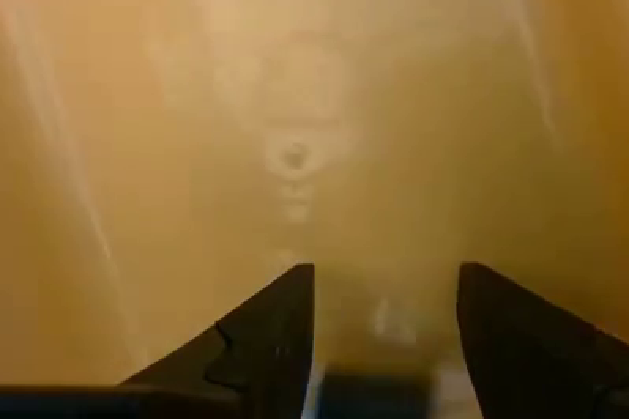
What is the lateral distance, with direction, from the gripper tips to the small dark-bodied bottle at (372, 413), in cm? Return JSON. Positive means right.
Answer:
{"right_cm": -0.4}
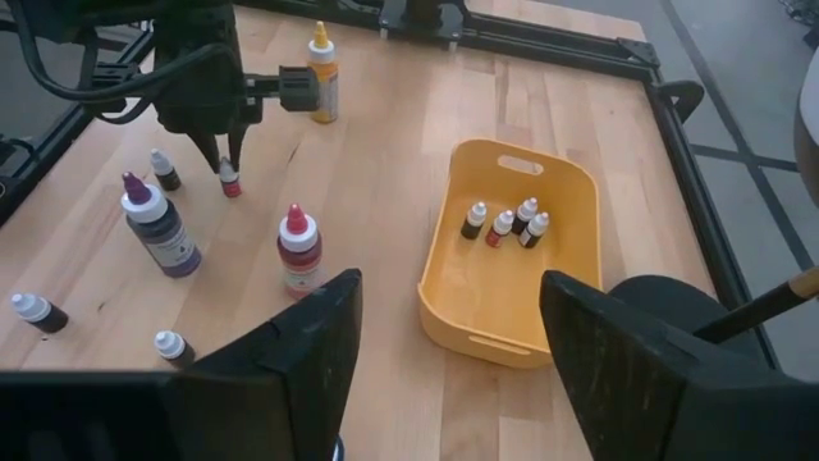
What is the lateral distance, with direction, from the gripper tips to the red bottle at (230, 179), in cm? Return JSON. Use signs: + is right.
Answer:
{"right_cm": -18.9}
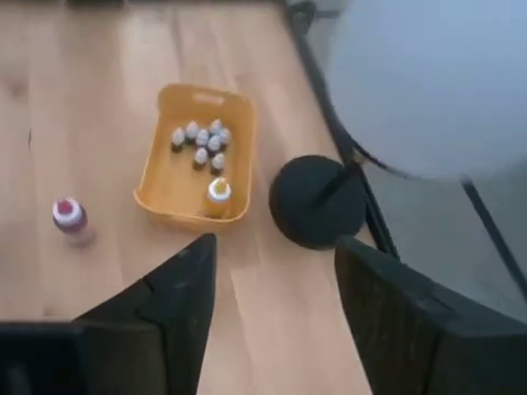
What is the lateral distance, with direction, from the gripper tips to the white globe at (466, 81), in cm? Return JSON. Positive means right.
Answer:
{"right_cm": 14.6}
